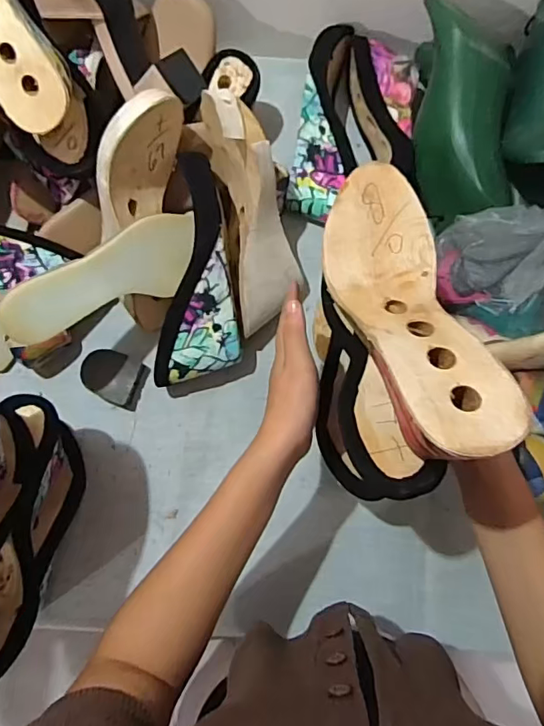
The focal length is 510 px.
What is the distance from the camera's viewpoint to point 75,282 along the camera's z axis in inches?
18.30

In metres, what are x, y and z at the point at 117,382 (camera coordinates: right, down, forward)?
(-0.168, 0.021, 0.557)

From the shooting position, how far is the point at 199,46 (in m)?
0.56

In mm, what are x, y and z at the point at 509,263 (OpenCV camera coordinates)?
(215, -90, 466)

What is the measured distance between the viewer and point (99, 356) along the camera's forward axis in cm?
55.1

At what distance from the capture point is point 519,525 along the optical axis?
38.9 cm

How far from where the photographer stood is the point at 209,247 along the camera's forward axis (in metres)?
0.50

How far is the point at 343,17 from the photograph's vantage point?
0.59 meters

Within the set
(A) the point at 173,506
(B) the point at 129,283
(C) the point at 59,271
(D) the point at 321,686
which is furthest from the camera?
(A) the point at 173,506

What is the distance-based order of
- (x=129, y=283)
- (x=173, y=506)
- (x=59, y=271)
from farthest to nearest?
(x=173, y=506), (x=129, y=283), (x=59, y=271)

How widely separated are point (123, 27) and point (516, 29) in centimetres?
43.7

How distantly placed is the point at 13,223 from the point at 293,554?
1.581 ft

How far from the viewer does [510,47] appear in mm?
580

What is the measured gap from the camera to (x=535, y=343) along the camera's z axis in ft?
1.52

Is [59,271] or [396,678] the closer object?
[396,678]

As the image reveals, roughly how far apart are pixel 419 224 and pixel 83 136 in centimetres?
33.5

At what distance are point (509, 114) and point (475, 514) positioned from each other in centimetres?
41.4

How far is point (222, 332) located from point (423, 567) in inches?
12.83

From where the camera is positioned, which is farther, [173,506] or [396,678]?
[173,506]

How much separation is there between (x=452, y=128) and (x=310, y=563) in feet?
1.53

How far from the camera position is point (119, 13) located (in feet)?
1.67

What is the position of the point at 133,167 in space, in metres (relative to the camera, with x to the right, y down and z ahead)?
(-0.135, -0.191, 0.503)

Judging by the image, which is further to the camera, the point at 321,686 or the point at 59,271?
the point at 59,271
